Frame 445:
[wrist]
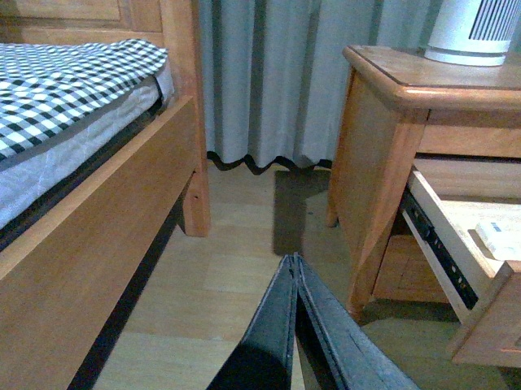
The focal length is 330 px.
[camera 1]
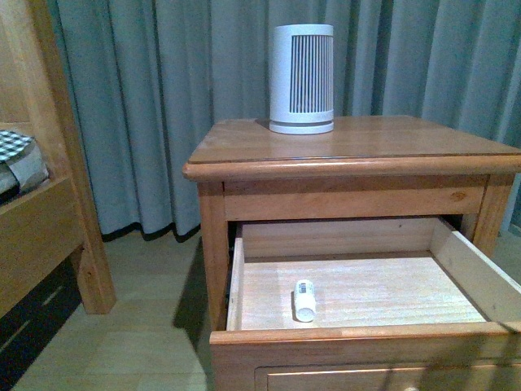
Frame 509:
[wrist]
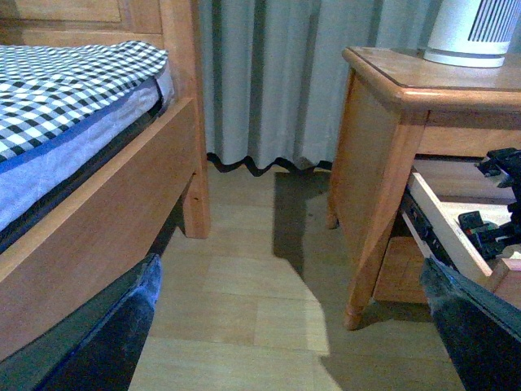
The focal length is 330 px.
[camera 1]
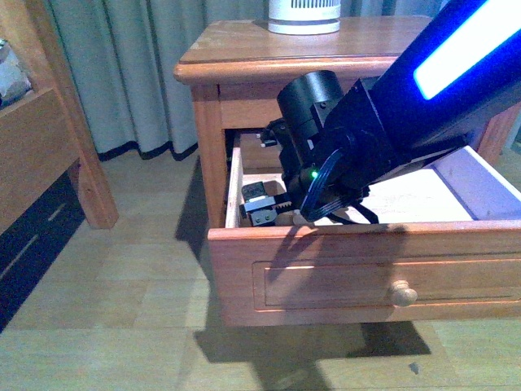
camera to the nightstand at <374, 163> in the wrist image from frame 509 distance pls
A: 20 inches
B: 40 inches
A
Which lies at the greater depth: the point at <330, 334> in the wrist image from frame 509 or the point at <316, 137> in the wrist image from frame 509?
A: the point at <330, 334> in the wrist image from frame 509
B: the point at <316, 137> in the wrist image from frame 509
B
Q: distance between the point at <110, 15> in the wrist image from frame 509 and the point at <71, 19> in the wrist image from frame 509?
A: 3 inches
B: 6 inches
A
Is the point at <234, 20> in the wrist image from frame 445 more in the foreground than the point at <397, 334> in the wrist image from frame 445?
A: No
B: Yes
A
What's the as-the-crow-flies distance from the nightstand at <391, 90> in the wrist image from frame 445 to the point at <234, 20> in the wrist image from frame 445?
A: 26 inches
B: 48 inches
A
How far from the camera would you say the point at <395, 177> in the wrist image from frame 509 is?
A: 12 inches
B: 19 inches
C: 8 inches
B
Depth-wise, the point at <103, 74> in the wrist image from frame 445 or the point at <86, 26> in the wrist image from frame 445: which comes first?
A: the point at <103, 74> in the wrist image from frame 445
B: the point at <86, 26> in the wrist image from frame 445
A
